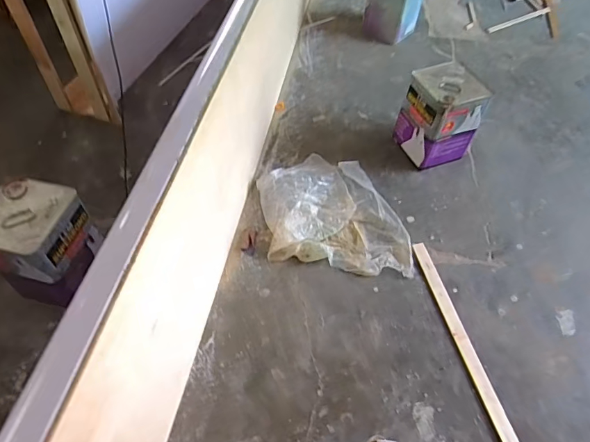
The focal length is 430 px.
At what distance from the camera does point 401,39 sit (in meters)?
2.15

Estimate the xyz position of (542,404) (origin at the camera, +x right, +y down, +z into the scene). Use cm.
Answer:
(68.2, 50.3, 124.6)

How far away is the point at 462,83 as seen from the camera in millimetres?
1567

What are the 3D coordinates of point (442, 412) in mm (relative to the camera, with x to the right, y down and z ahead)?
(403, 521, 1231)

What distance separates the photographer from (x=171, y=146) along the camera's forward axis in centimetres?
96.1

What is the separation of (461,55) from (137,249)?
2.02m

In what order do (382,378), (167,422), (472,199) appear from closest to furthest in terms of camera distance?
(167,422)
(382,378)
(472,199)

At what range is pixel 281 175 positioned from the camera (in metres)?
1.59

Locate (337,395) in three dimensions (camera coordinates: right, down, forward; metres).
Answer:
(0.119, 0.491, 1.257)

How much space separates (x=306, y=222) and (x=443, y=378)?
63.1 centimetres

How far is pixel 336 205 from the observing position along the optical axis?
1.60 metres

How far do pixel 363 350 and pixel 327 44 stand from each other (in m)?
1.50

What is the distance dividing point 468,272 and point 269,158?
83.9cm

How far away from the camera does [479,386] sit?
127.2 centimetres

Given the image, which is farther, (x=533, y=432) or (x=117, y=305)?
(x=533, y=432)

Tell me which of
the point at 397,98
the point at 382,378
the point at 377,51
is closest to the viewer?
the point at 382,378

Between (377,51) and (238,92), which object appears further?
(377,51)

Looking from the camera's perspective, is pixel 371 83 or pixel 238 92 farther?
pixel 371 83

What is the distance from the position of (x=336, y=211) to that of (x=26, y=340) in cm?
108.7

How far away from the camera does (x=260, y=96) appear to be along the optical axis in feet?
5.07

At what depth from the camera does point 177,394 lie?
1.19 meters

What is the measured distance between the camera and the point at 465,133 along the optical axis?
1631 millimetres

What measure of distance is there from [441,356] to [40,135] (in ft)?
5.55
